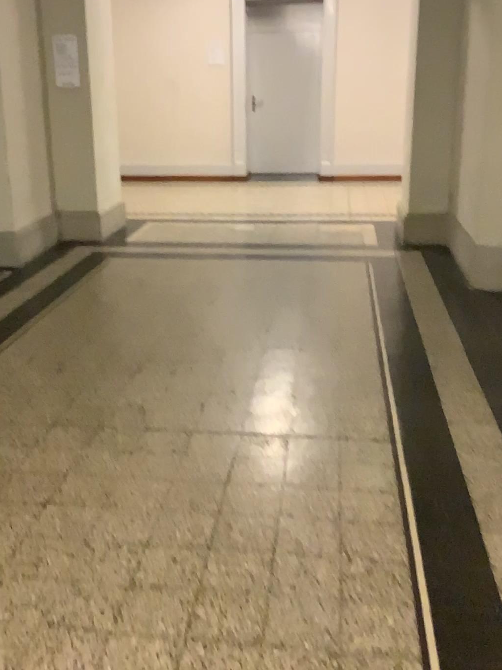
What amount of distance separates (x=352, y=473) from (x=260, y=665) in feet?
3.41

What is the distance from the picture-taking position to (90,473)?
2.95 meters

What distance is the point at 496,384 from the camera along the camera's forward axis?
3.76 m

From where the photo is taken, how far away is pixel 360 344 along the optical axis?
14.1 ft

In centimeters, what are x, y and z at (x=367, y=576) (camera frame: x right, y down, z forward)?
(34, 70, 238)

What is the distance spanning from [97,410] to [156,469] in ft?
2.05

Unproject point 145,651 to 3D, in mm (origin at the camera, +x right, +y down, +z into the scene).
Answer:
(-271, 808, 2083)

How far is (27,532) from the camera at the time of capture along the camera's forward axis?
2.59m

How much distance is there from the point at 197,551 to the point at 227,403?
3.70ft

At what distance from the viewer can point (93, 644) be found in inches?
82.9

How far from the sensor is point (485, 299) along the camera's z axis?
5.06 metres

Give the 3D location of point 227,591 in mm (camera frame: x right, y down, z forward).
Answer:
(-70, 732, 2320)

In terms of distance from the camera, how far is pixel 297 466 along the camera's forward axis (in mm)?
3017

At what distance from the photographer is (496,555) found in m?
2.47

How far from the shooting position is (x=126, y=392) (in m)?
3.69
